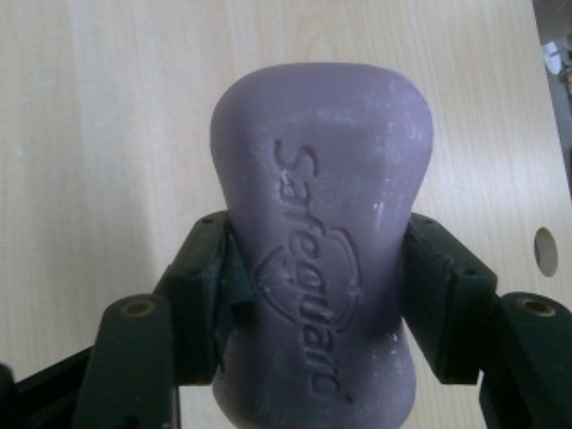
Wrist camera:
**Let me know whether the embossed soap bar located at (320,222) is farther from the camera than 3 cm. Reply YES or NO.**
YES

**Is the spot at pixel (547,199) or is the spot at pixel (320,224) the farther one from the camera?**
the spot at pixel (547,199)

**Work out how far the spot at pixel (478,56) is from the camera's viewpoint. Report lengths in cm. Round it.**
37 cm

**The spot at pixel (249,347) is how far from the camera? Report lengths in cm. Round it.**
8 cm

**From the camera's point of view, which is nearer: the spot at pixel (151,154) or the spot at pixel (236,151)?**
the spot at pixel (236,151)

**Checking: how far is the spot at pixel (410,376) from my camera right now? Report lengths in cm. Round it.**
8 cm

**Q: distance between the spot at pixel (236,151) and the spot at pixel (320,224)? Report lengths in cm. Round it.**
2 cm

